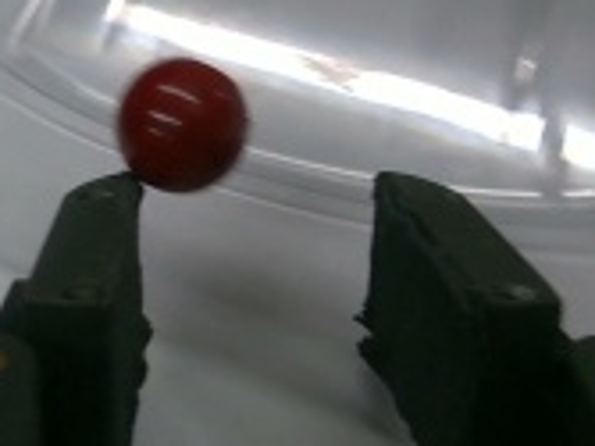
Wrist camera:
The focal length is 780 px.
Operator: Give the 3D distance separating the spot at (372, 351) and the spot at (112, 219). In cm, please. A rough figure will do. Say it as you would aloud.
Robot: five centimetres
Operator: How far off is the spot at (561, 169) from whoever took this picture (cm)? A rough figure will do. Say it as you would aloud.
Robot: thirteen centimetres
Operator: Compute the norm of the vector from the spot at (383, 44) to the spot at (286, 322). In cm, please. A rough figure will do. Say it as you would aloud.
Robot: six centimetres
